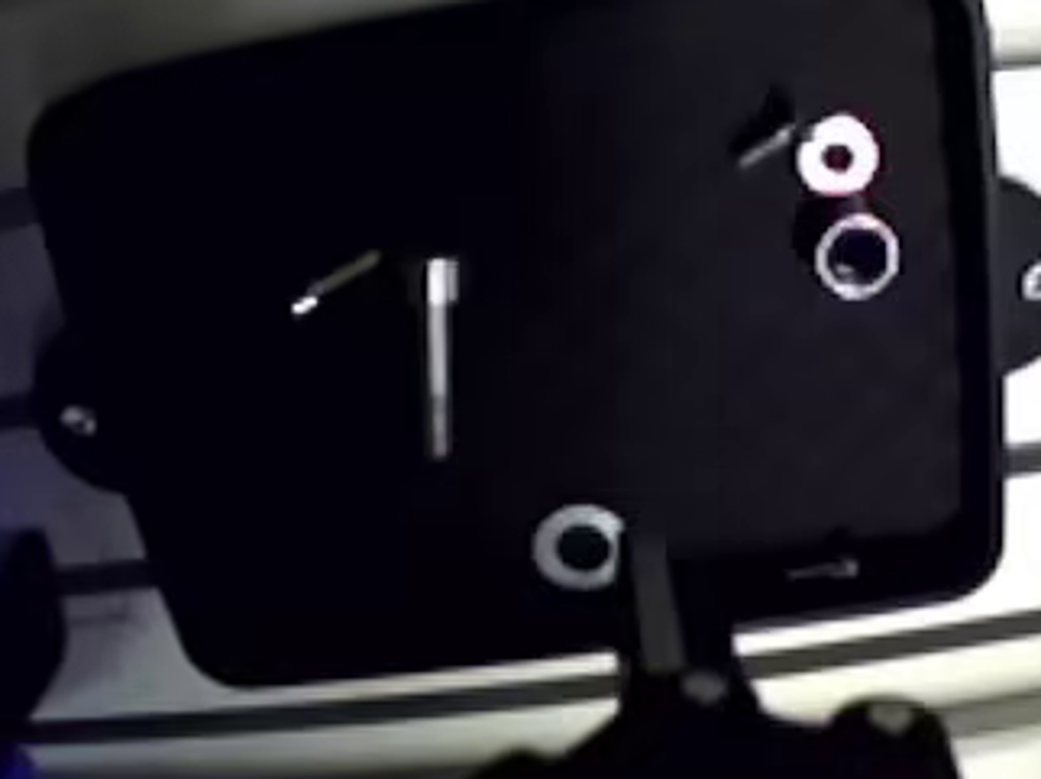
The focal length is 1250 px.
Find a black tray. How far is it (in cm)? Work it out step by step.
Pixel: (512, 130)
Edge pixels: (97, 385), (987, 260)
Apparent size = sqrt((987 - 97)^2 + (385 - 260)^2) = 899 px
Real size: about 20.0 cm
Distance from the camera = focal length * real size / apparent size = 1250 * 20.0 / 899 = 27.8 cm
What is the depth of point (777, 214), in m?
0.259
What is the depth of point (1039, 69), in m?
0.247
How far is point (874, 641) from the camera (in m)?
0.314
